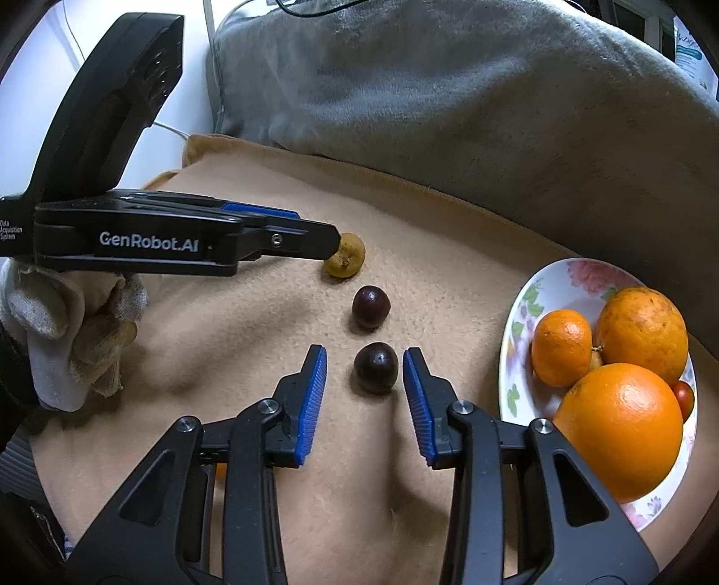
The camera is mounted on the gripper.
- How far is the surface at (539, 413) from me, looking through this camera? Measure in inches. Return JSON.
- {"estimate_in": 4.1}
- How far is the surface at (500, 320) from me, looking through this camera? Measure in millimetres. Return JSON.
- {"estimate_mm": 153}
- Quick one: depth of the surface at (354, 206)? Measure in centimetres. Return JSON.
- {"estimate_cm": 22.6}
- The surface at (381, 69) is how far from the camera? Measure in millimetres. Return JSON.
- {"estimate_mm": 160}
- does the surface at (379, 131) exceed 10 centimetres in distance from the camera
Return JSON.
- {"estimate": true}
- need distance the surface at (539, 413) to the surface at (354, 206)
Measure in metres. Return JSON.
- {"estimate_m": 0.200}
